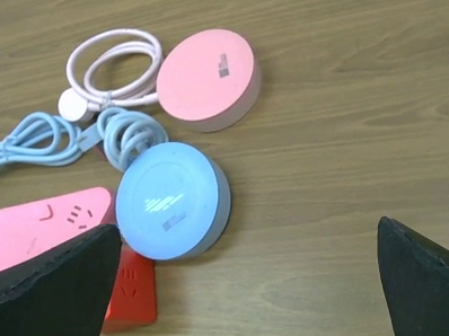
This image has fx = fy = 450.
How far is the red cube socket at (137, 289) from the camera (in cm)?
36.1
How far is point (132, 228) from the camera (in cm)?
38.1
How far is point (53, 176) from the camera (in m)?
0.483
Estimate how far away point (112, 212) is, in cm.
41.2
